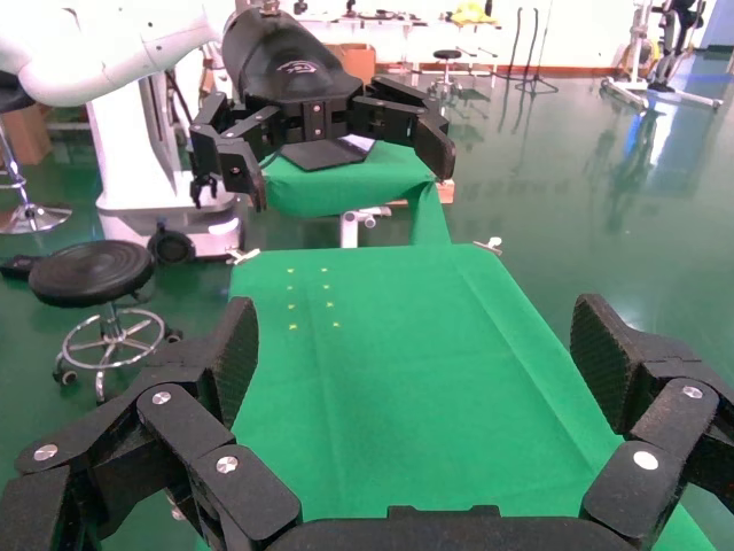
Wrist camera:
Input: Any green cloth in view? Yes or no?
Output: yes
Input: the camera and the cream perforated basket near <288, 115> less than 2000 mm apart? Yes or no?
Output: cream perforated basket not found
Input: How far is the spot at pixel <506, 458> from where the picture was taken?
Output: 638 mm
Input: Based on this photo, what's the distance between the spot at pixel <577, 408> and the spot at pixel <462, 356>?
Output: 186 mm
